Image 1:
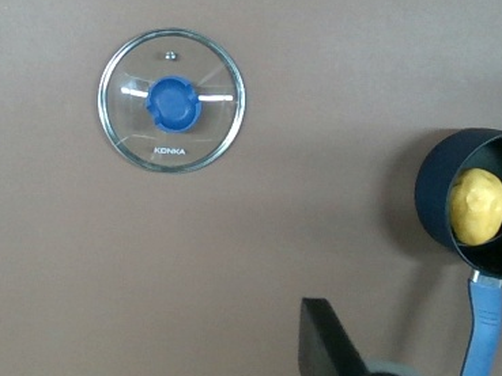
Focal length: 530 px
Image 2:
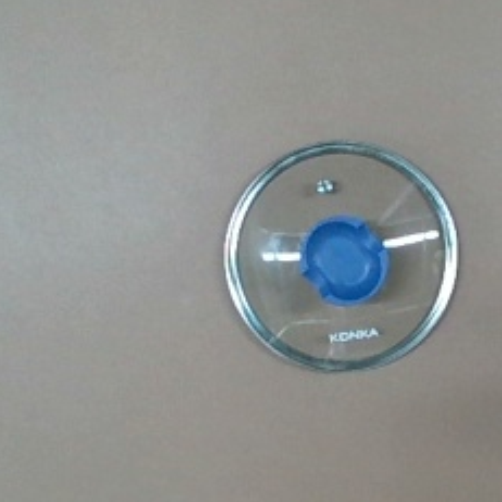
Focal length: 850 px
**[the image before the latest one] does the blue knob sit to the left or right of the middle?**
Left

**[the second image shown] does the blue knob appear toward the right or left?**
Right

